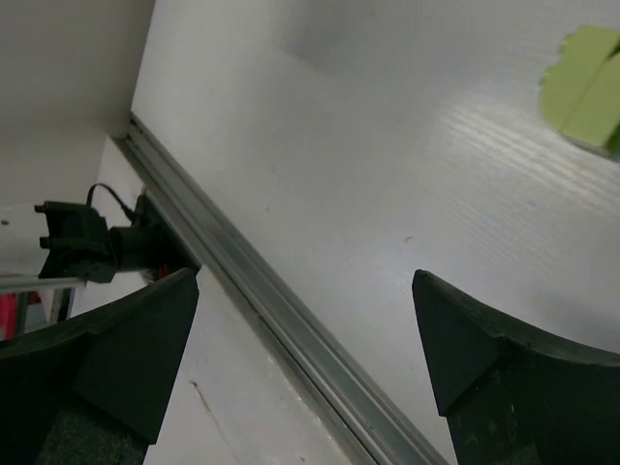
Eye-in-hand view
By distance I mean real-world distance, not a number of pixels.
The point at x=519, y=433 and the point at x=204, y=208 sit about 18 inches from each other.
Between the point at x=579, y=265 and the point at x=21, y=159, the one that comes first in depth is the point at x=579, y=265.
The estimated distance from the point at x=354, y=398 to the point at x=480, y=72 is 10 inches.
